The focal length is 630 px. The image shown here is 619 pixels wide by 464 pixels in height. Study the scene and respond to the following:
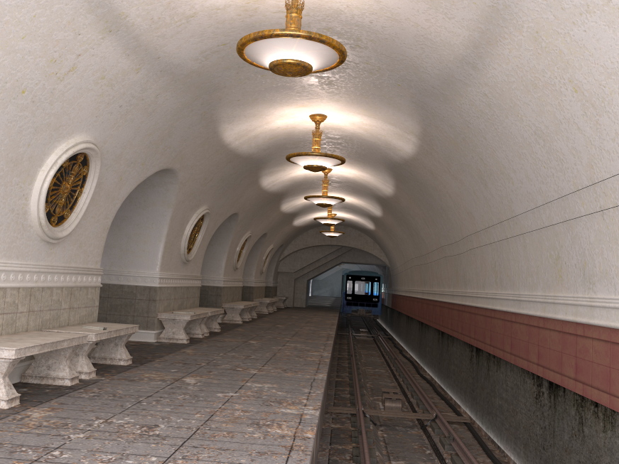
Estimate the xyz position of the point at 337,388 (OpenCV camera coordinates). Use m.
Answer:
(0.60, 3.38, 13.69)

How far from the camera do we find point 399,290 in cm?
2588

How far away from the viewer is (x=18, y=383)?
6360mm

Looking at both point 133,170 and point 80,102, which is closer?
point 80,102

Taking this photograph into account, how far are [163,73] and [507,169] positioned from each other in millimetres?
4167

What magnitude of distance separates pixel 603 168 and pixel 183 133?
581cm

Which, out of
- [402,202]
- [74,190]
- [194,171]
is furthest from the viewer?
[402,202]

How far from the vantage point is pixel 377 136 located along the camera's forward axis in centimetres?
1109

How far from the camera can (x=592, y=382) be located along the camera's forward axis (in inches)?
228

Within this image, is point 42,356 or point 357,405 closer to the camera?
point 42,356

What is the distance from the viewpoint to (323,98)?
9596mm

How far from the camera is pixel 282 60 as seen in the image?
5523 mm

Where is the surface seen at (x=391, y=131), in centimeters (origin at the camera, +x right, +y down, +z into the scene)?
(134, -166, 1037)

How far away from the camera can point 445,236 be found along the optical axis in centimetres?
1311

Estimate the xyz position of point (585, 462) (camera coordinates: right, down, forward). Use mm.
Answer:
(2637, 2202, 6117)

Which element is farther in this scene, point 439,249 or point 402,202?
point 402,202

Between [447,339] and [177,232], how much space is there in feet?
21.7

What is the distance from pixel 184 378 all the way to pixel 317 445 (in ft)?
7.30

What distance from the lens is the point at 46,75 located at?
18.2 feet

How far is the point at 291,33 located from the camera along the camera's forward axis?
5222mm

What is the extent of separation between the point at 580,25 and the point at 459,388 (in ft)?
31.0

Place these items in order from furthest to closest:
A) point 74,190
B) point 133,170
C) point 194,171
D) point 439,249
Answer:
point 439,249 → point 194,171 → point 133,170 → point 74,190

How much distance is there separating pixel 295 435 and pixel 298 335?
31.7 ft
